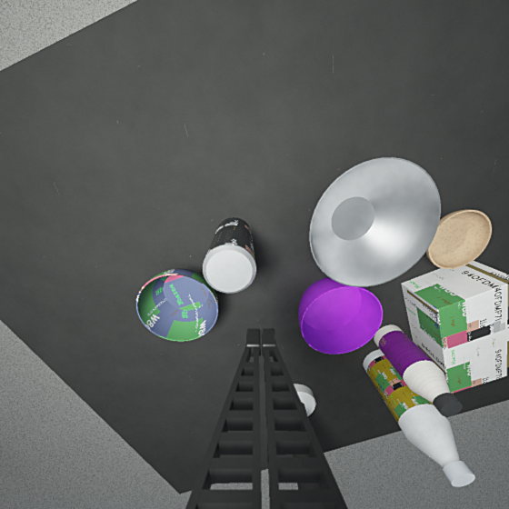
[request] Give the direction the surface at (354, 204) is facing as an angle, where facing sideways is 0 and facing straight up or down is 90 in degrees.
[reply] 90°
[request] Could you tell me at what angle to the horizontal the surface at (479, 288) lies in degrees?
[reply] 89°
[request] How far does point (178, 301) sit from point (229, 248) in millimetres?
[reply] 209 mm
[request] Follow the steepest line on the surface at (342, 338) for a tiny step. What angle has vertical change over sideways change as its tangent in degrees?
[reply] 79°
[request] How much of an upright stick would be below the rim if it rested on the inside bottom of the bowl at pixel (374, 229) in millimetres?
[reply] 59 mm
